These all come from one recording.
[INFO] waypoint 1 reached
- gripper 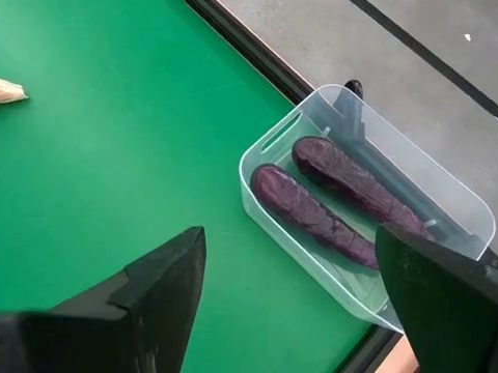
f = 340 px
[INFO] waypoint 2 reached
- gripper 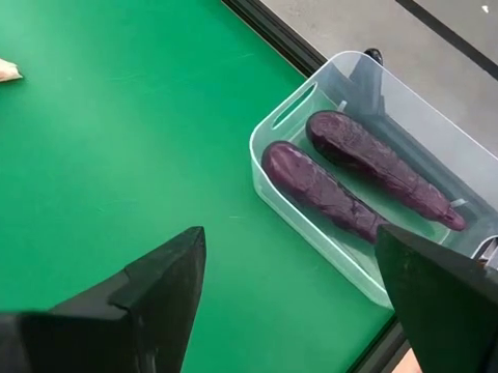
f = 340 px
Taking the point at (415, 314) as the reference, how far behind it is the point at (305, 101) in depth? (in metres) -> 0.222
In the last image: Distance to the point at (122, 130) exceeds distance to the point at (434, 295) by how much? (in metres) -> 0.256
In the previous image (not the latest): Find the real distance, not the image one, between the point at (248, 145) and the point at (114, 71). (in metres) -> 0.177
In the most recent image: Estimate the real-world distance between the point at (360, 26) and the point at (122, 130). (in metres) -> 1.416
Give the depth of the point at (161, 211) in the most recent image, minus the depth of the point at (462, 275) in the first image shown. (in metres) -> 0.241
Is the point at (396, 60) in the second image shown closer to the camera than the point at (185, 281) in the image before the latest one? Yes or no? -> no
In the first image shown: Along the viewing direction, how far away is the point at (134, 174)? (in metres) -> 0.346
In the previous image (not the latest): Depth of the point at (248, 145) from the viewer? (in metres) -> 0.372
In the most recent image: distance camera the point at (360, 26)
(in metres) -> 1.439
